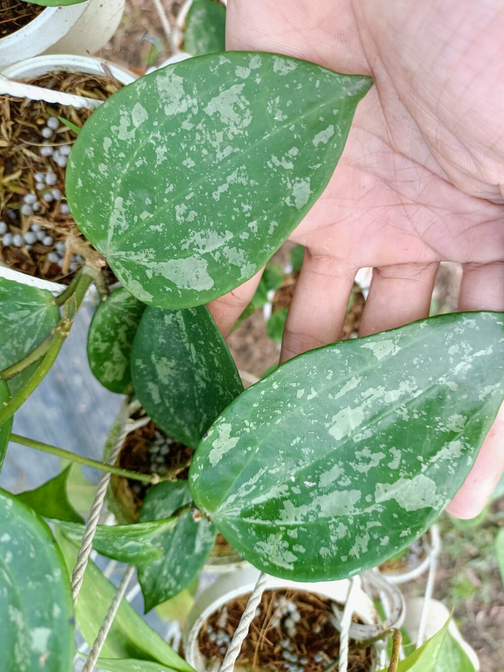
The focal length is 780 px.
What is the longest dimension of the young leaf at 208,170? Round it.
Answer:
0.10 m
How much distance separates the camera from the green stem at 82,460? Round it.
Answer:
0.26 m
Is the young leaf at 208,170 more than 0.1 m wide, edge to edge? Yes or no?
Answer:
No
